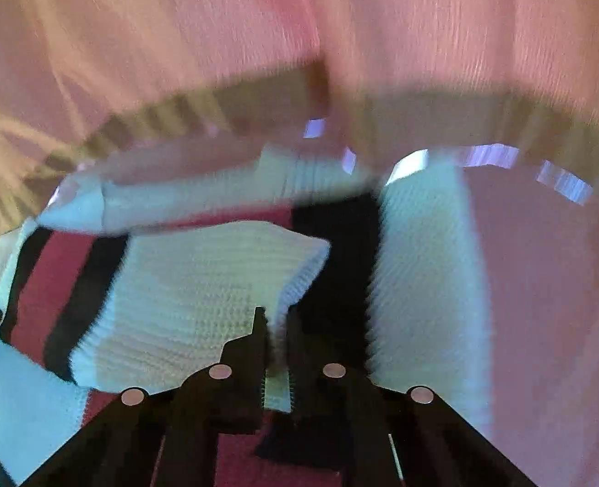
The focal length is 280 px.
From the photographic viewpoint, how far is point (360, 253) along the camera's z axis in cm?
16.7

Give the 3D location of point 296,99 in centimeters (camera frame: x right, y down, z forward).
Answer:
(-0.1, -11.3, 20.4)

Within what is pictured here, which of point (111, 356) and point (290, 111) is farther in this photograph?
point (290, 111)

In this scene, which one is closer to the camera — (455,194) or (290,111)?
(455,194)

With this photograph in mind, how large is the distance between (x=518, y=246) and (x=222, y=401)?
19.2 centimetres

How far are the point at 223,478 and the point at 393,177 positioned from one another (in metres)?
0.213

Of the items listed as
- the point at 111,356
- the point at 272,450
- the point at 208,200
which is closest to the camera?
the point at 272,450

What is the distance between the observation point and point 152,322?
148mm

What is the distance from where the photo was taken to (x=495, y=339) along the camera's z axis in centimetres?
12.4

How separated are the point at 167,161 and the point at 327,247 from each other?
0.185 meters

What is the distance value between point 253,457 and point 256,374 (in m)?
0.072

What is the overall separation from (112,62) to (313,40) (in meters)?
0.153

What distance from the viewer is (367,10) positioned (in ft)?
0.317

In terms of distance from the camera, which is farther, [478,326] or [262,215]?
[262,215]

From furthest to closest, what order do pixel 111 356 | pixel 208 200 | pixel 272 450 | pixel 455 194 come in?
1. pixel 208 200
2. pixel 455 194
3. pixel 111 356
4. pixel 272 450

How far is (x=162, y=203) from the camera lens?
0.220m

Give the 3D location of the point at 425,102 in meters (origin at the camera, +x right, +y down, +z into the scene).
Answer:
(0.072, -0.078, 0.134)

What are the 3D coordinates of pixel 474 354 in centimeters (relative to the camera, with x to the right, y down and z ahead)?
(9.4, 5.8, 12.2)

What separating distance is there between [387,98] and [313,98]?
0.265 ft

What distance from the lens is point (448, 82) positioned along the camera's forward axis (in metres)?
0.119

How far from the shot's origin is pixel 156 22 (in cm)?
13.0

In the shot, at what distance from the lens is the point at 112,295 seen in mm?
163

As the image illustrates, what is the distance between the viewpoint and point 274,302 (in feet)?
0.448
